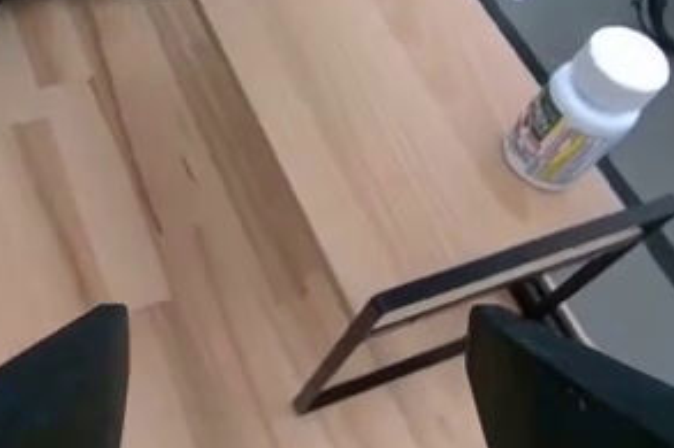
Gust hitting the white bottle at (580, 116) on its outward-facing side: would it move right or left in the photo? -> Left
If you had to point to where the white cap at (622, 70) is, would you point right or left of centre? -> Right
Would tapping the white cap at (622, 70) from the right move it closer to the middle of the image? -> Yes
